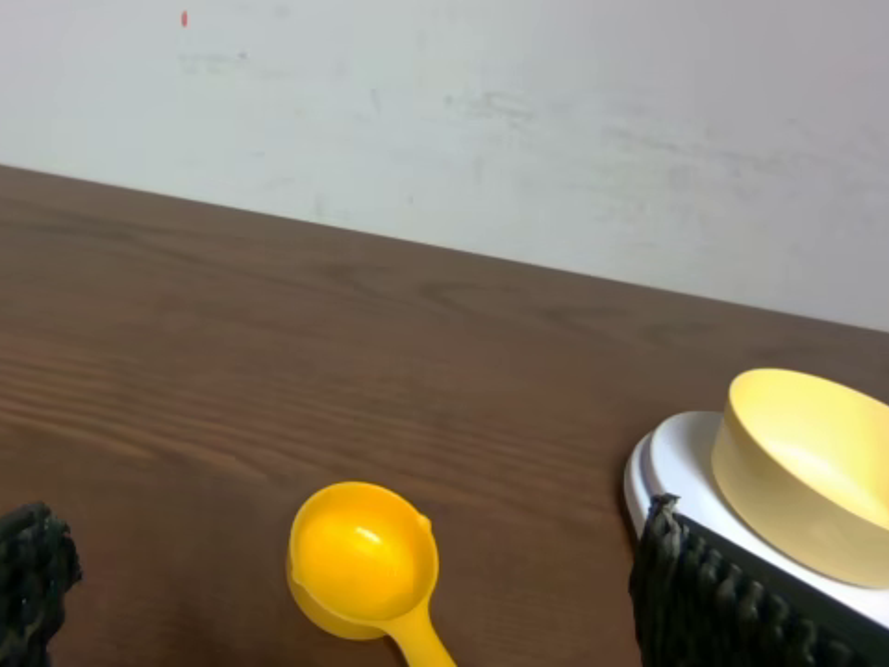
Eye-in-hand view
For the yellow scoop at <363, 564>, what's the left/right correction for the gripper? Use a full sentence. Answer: The left/right gap between the gripper fingers and the yellow scoop at <363, 564> measures 0.3 cm right.
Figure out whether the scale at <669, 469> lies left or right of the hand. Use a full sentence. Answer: In the photo, the scale is found to the right of the gripper.
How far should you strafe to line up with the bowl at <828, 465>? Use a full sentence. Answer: Laterally, the bowl at <828, 465> lies away from the gripper tips by 25.9 cm right.
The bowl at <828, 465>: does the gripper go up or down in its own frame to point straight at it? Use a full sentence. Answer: To aim directly at the bowl at <828, 465>, the end effector must shift, in its own frame, down.
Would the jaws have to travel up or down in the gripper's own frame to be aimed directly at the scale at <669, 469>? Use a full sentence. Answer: In the end effector's frame, the vertical direction toward the scale at <669, 469> is down.
